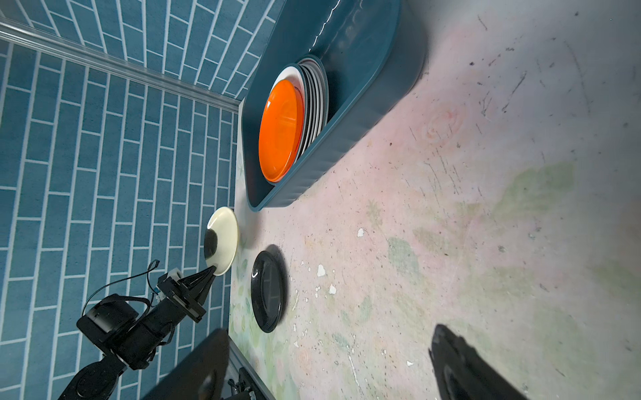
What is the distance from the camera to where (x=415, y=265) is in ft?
0.74

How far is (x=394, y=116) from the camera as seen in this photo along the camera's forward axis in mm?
258

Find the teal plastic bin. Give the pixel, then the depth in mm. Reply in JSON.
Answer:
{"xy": [346, 34], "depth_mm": 334}

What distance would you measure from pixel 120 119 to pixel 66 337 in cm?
53.3

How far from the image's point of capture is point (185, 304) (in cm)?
45.1

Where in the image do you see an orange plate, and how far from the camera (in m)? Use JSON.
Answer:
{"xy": [279, 132], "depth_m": 0.391}

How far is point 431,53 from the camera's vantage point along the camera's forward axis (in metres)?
0.23

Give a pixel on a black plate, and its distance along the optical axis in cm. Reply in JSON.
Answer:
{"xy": [269, 291], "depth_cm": 46.8}

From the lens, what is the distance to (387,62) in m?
0.19

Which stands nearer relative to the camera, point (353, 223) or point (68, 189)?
point (353, 223)

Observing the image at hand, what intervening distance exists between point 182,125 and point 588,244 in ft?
2.92

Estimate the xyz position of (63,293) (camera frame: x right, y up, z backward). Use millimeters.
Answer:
(-631, -188, -541)

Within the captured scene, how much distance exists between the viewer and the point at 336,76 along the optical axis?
13.72 inches

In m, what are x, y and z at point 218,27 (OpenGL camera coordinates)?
(-0.245, 0.391, -0.515)

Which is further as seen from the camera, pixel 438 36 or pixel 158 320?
pixel 158 320

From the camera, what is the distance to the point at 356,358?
0.28 metres

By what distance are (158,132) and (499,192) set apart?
33.10 inches

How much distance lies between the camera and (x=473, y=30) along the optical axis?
0.651 feet

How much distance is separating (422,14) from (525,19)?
101mm
